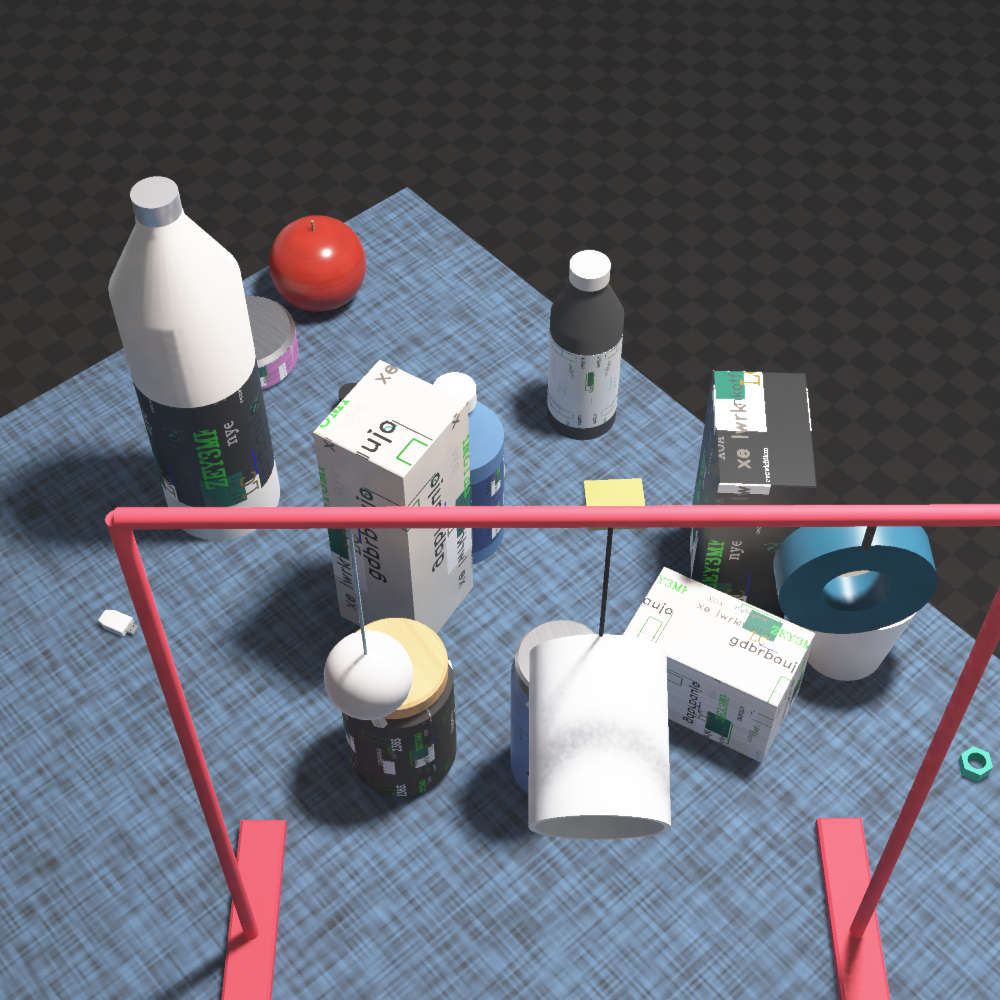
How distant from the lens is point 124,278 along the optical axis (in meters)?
1.023

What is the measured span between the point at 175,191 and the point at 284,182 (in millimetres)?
1698

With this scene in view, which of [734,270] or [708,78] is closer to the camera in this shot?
[734,270]

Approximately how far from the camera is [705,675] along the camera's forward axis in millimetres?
1044

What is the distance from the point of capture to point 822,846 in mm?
1039

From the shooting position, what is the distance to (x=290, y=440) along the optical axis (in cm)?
126.9

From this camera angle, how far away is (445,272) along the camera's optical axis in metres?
1.387

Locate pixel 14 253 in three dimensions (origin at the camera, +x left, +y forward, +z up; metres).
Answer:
(0.786, 2.541, 0.399)

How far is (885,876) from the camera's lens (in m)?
0.926

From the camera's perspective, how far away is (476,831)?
105.8 centimetres

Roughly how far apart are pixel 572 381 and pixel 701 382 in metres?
1.180

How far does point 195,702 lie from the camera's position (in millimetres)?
1120

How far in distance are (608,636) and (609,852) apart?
0.367 m

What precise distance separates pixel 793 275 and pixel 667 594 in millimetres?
1527

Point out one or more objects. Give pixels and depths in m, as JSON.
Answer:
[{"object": "bottle", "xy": [192, 360], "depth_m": 1.049}, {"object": "plug", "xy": [117, 623], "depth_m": 1.153}]

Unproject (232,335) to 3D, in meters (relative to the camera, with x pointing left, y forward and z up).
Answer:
(0.180, 1.058, 0.111)

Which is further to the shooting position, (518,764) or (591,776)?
(518,764)

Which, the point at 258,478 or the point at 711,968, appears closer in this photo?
the point at 711,968
